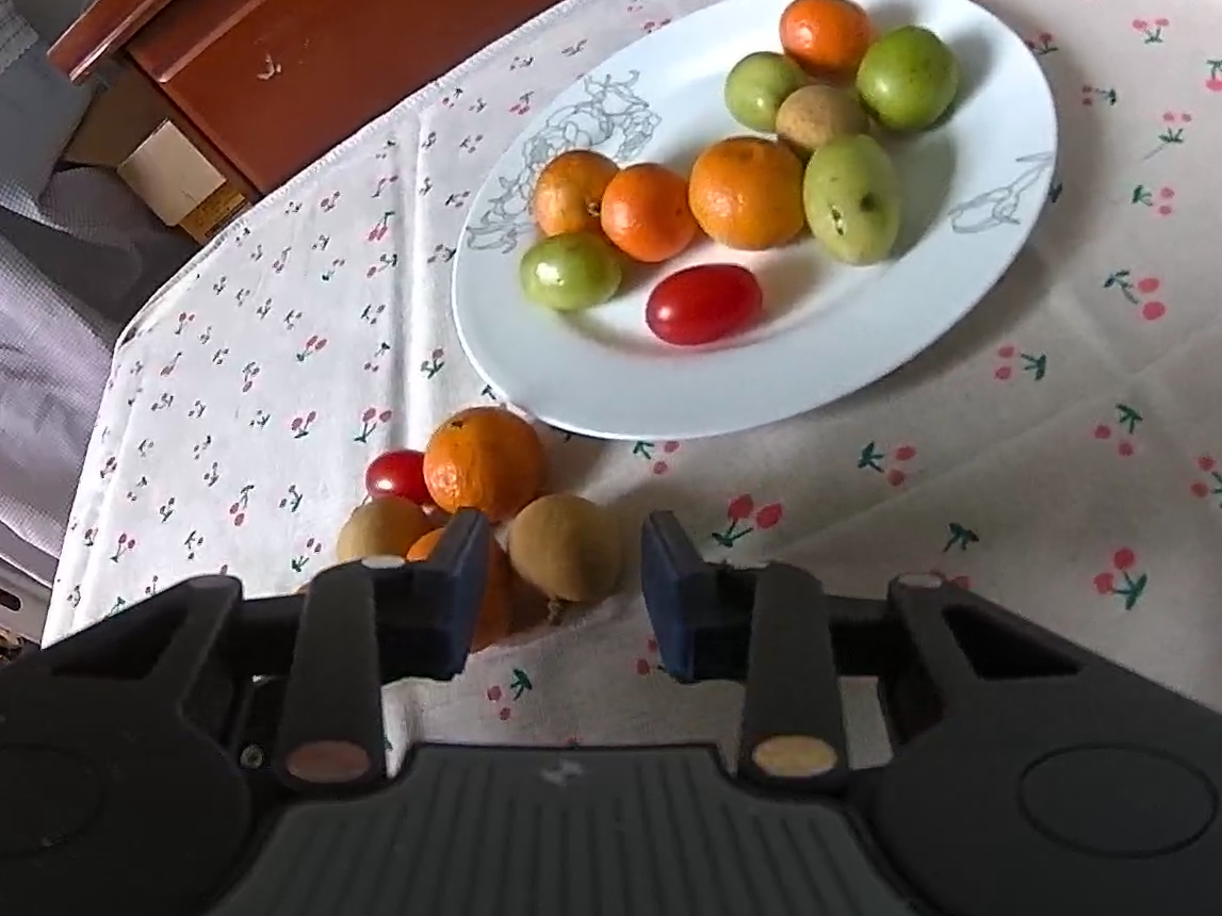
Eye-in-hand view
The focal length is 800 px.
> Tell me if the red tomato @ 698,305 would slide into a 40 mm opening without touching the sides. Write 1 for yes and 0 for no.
1
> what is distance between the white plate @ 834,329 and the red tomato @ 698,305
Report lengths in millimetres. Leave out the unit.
36
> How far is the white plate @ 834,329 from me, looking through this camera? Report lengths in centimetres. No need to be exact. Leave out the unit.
19
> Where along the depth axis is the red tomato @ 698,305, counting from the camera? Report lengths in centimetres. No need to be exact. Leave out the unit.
20
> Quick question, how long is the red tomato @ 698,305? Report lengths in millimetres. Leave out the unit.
32
